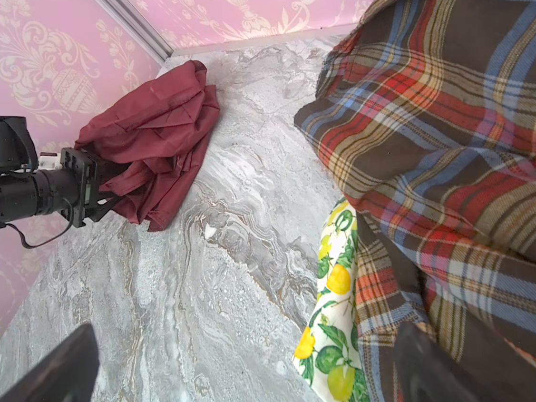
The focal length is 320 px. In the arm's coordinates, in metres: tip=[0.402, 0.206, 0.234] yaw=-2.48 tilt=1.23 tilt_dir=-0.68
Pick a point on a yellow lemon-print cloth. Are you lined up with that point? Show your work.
Yellow lemon-print cloth: pixel (327, 358)
Going straight down, the gripper lands at: (400, 398)
Offset right in the picture ≈ -0.036 m
Offset up in the picture ≈ 0.023 m
Picture right, in the arm's axes = (cos(yaw), sin(yaw)) = (cos(-2.48), sin(-2.48)) = (-0.789, -0.614)
Picture up, in the arm's axes = (-sin(yaw), cos(yaw)) = (0.614, -0.789)
Move = offset right × picture right + offset up × picture up = -0.036 × (-0.789, -0.614) + 0.023 × (0.614, -0.789) = (0.043, 0.004) m
New position = tip + move = (0.402, 0.206) + (0.043, 0.004) = (0.445, 0.210) m
Length of the move = √(0.043² + 0.004²) = 0.043 m
Lined up (within 0.02 m)? 0.043 ≥ 0.02, so no
